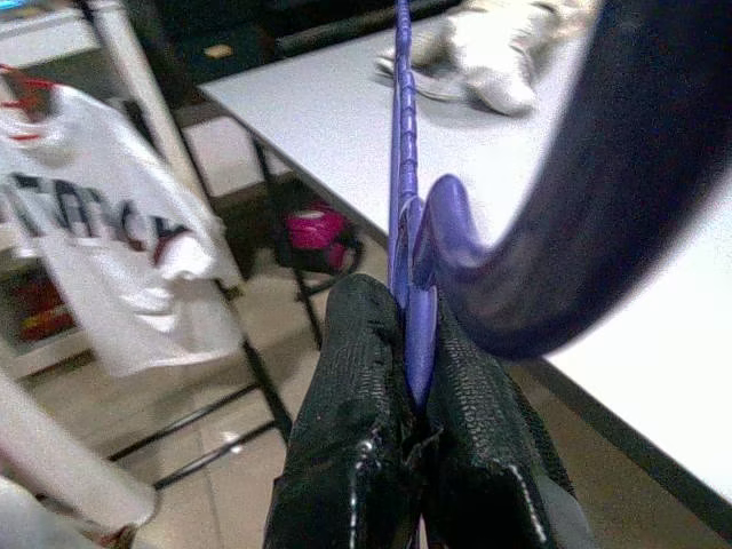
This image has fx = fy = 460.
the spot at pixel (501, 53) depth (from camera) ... 43 cm.
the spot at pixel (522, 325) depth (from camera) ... 7 cm.
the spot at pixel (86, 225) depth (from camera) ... 78 cm.
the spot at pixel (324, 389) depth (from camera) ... 6 cm.
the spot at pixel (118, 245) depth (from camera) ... 78 cm.
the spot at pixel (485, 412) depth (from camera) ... 6 cm.
